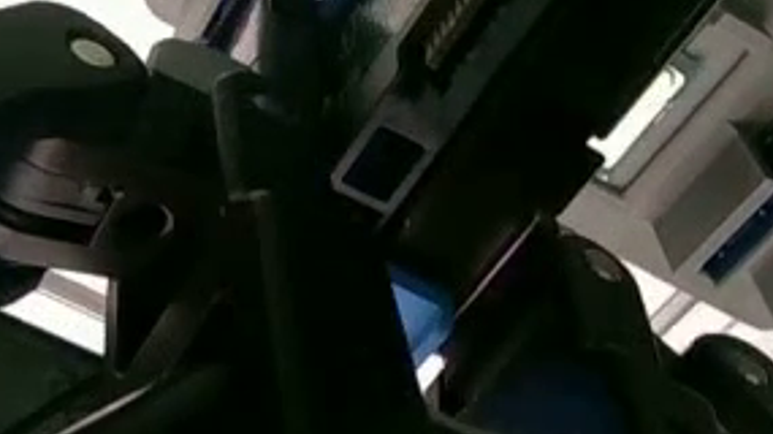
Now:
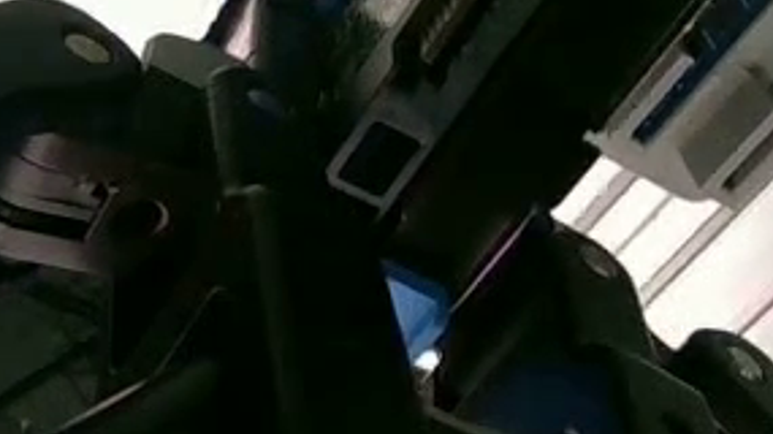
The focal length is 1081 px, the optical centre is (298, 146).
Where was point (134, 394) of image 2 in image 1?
on the gripper
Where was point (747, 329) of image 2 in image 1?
out of view
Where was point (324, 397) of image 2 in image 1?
on the gripper
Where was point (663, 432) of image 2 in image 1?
on the gripper
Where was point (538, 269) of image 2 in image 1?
on the gripper
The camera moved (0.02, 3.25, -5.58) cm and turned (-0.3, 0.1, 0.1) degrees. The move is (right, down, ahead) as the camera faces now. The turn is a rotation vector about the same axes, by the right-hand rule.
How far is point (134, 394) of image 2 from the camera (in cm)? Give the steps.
Same point in image 1: it moves with the camera, so can't triangulate
Depth ≈ 8.0 cm
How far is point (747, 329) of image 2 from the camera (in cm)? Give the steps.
Same point in image 1: out of view, so can't triangulate
Depth ≈ 40.8 cm
